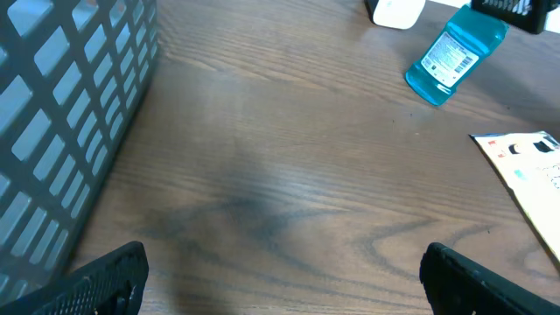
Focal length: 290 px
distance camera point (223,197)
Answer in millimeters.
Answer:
291
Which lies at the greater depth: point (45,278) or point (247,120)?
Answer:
point (247,120)
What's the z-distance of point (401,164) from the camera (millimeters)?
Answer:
369
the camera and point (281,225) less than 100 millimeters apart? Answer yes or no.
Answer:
No
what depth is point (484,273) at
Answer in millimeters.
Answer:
71
